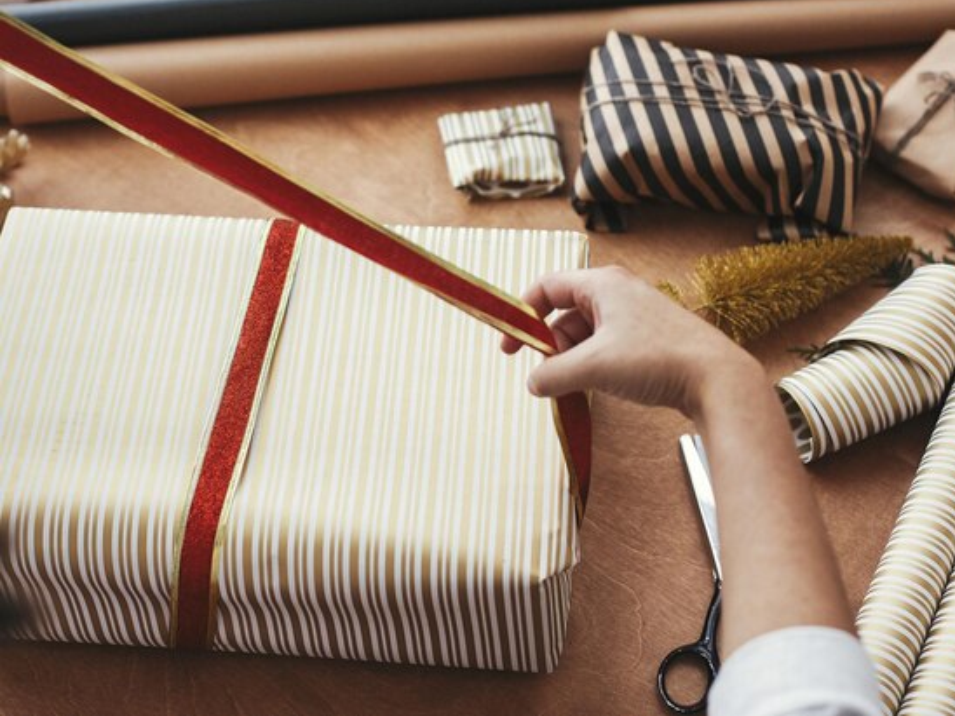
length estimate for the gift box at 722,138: 9in
